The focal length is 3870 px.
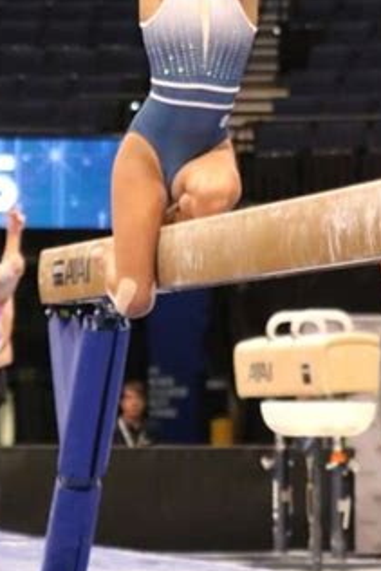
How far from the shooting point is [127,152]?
9.33 m

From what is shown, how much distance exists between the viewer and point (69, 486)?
983cm

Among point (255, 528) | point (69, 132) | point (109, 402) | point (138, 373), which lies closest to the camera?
point (109, 402)

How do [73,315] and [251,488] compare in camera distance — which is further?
[251,488]

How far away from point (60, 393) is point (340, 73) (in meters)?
19.9

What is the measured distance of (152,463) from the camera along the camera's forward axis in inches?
914

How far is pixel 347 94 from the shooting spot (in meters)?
29.1

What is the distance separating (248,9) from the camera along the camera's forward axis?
31.4 ft

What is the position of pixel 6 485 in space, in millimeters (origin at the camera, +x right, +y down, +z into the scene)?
(-1108, 1200, 23330)

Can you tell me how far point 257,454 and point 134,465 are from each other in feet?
2.42

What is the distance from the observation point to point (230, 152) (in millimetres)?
9670

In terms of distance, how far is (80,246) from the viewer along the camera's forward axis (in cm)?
980

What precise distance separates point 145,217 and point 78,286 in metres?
0.44

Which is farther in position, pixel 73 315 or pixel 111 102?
pixel 111 102

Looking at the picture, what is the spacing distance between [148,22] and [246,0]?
11.5 inches

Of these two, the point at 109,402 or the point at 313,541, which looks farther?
the point at 313,541

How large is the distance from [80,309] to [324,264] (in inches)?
84.6

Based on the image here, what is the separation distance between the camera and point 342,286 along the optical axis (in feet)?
86.0

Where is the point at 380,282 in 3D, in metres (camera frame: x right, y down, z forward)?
(1.28, -0.02, 26.13)

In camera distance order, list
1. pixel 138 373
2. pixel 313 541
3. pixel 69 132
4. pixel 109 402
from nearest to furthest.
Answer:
pixel 109 402
pixel 313 541
pixel 69 132
pixel 138 373

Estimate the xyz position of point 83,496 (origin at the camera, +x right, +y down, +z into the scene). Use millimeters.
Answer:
(-270, 533, 9826)

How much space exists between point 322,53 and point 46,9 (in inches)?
95.3

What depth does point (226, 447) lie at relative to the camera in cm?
2346
